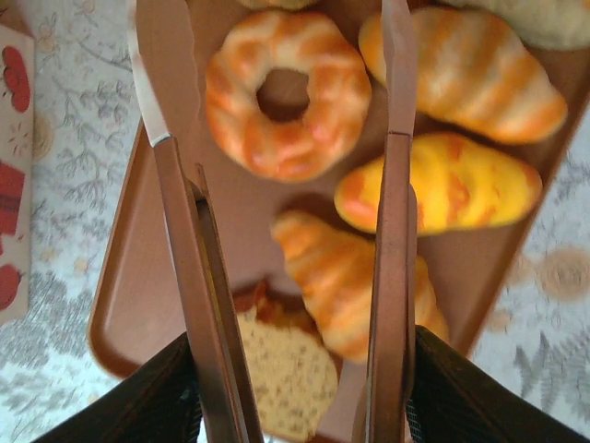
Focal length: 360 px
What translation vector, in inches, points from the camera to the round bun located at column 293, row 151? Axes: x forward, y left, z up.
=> (8.8, 0.1, 1.8)
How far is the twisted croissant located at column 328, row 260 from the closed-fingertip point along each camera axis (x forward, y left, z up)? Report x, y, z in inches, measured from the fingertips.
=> (4.9, -0.7, 0.4)
